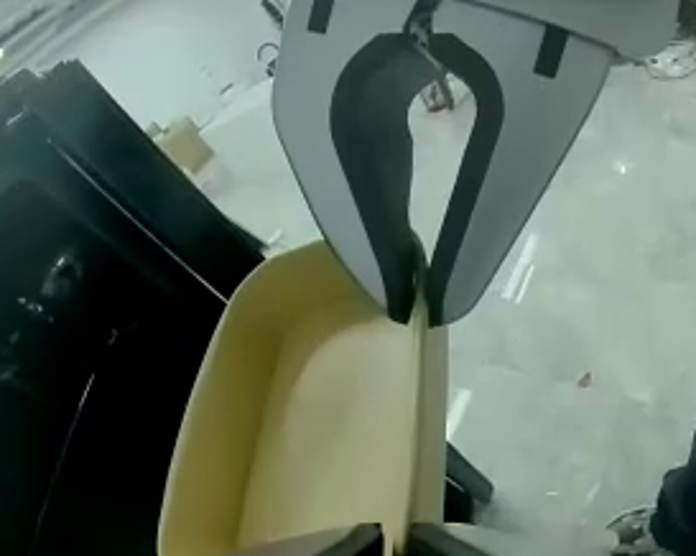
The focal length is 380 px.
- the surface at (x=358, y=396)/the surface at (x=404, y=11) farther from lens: The surface at (x=358, y=396).
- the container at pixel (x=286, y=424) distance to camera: 20 cm.
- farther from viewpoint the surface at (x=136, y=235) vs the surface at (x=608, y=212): The surface at (x=608, y=212).
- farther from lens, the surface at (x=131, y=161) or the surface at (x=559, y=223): The surface at (x=559, y=223).
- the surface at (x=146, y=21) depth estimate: 427 cm.
